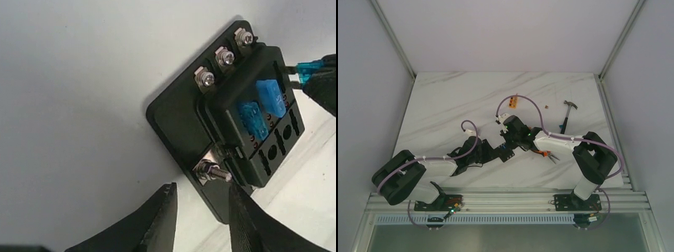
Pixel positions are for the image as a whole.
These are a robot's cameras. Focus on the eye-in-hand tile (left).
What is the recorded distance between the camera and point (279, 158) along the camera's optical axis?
0.167 metres

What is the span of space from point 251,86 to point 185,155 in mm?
42

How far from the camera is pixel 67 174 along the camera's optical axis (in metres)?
0.119

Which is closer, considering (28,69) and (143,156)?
(28,69)

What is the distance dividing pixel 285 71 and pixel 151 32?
2.70 inches

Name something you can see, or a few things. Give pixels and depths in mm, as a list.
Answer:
- base plate (173,117): 139 mm

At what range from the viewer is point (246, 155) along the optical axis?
15.0 cm

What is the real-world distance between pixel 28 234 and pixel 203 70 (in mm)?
92

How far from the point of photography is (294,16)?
0.187 m

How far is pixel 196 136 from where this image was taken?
0.148m

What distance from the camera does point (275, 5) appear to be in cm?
17.4

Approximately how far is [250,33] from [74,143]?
93mm

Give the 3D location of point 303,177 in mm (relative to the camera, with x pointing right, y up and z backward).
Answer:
(100, -37, -231)

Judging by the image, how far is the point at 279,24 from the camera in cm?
18.0

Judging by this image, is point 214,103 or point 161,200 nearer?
point 161,200

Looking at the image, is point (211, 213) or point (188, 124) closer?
point (188, 124)

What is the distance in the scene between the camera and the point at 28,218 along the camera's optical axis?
11.3 cm

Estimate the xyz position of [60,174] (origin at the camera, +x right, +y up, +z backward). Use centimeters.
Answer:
(-3.7, -1.7, -11.8)
